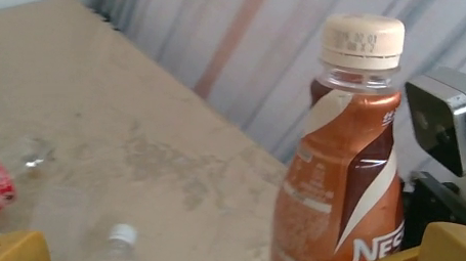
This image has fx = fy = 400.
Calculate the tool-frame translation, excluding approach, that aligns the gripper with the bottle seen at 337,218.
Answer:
Right by 4.6 centimeters, then down by 4.9 centimeters.
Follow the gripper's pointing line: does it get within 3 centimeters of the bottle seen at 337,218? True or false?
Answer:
False.
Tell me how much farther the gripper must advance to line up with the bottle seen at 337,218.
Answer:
6.1 centimeters.
